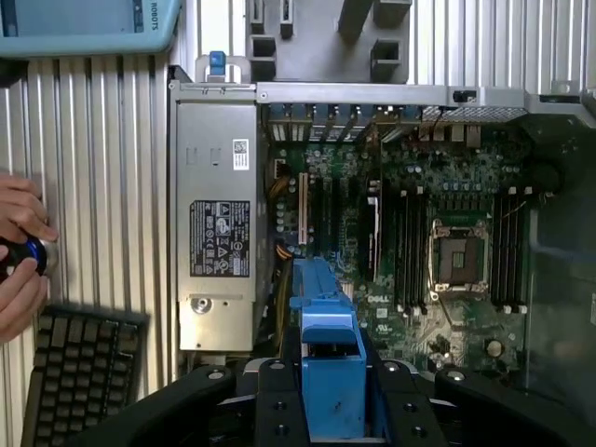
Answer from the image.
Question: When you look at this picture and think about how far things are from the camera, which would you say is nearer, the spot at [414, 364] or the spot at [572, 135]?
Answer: Closer: the spot at [572, 135]

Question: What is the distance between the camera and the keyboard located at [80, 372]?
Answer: 0.450 metres.

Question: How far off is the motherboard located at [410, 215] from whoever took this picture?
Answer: It's roughly 0.450 metres from the lens.

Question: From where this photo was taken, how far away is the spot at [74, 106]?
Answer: It's 0.467 metres away.

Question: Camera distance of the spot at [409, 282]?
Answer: I'd estimate 0.457 metres.

